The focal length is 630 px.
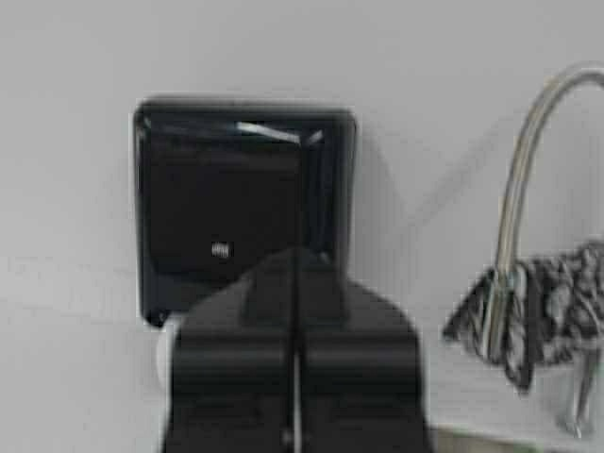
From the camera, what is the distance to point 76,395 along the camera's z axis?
919mm

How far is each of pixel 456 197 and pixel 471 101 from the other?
13.8 centimetres

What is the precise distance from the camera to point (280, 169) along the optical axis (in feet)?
2.648

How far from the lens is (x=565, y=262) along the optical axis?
0.757 meters

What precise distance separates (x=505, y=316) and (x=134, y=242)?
0.644 m

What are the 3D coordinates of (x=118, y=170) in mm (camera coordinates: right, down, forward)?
(-312, -129, 1056)

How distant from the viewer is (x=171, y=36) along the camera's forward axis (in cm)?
96.2

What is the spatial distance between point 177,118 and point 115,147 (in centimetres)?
23.8

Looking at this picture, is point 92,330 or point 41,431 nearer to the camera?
point 41,431

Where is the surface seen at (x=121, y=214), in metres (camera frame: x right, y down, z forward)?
(-0.314, -0.056, 1.079)

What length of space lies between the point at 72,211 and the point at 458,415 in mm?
729

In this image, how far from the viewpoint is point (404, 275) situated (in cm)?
96.6

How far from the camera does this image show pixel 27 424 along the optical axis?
85.2 cm

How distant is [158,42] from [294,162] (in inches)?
13.51

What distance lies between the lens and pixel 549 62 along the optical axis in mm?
830

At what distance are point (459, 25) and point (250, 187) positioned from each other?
1.172ft

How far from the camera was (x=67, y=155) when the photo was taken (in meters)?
1.076

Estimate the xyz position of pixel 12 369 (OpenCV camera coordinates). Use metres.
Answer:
(-0.455, 0.192, 0.983)

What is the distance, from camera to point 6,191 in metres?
1.136

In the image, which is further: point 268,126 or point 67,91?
point 67,91
